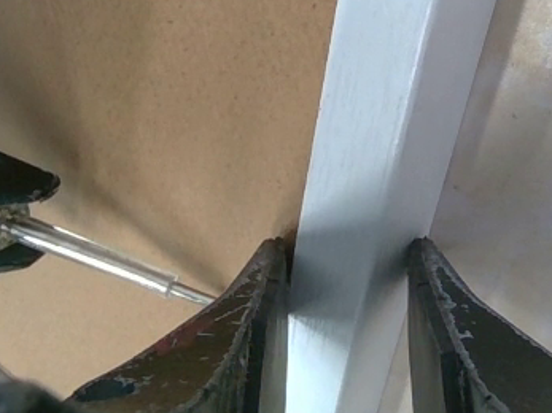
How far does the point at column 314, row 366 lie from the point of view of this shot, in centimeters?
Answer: 15 cm, roughly.
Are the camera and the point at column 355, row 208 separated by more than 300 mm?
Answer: no
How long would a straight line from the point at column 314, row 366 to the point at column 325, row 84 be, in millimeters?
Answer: They're about 65 mm apart.
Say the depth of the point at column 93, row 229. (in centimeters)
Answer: Estimated at 21 cm.
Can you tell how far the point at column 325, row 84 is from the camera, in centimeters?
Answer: 12 cm from the camera.
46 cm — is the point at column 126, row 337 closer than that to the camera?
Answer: yes
